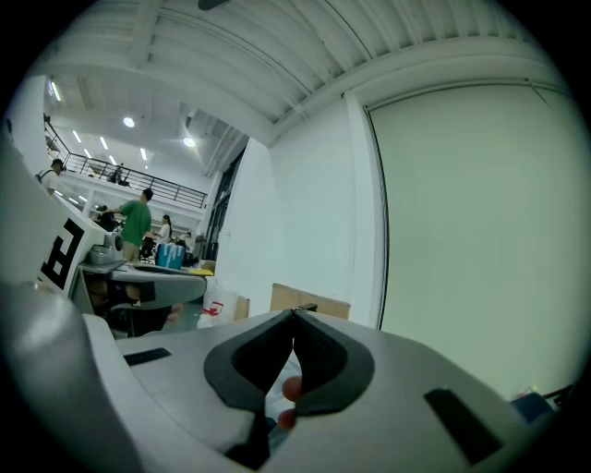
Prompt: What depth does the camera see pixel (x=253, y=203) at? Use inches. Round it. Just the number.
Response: 68

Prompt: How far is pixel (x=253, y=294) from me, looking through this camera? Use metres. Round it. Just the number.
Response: 1.23

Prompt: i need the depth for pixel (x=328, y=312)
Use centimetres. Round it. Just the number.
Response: 64

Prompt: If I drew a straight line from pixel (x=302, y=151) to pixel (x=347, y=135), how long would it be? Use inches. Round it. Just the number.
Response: 19

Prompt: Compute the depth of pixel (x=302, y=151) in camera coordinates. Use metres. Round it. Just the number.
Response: 1.24

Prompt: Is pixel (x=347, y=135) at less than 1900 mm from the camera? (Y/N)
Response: Y

